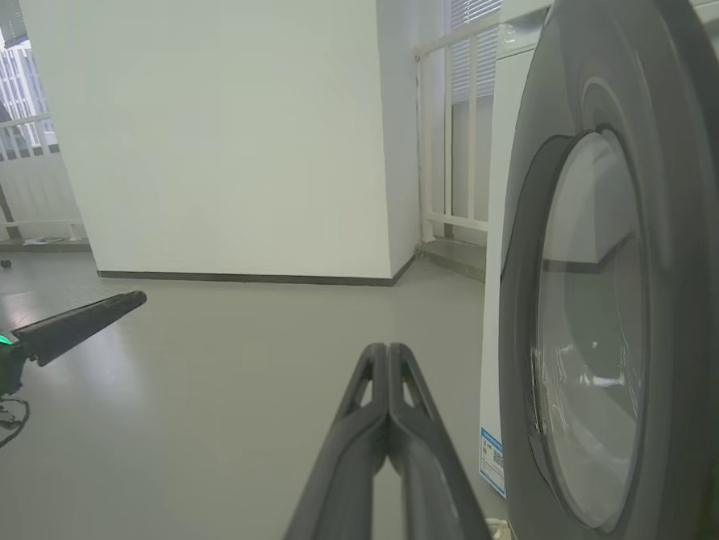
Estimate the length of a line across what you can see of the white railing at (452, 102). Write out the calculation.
Real size ≈ 86.7 cm
Endpoints: (446, 224), (457, 28)
Size in pixels = √((457 − 446)² + (224 − 28)²) = 196 px
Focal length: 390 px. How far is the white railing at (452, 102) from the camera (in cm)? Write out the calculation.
Distance from the camera = focal length × real size / size in pixels = 390 × 86.7 / 196 = 172.5 cm
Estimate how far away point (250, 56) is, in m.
1.646
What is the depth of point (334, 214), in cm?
184.3
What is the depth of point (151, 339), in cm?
147.1
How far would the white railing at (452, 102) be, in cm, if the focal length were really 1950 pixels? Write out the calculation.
Distance from the camera = focal length × real size / size in pixels = 1950 × 86.7 / 196 = 862.6 cm
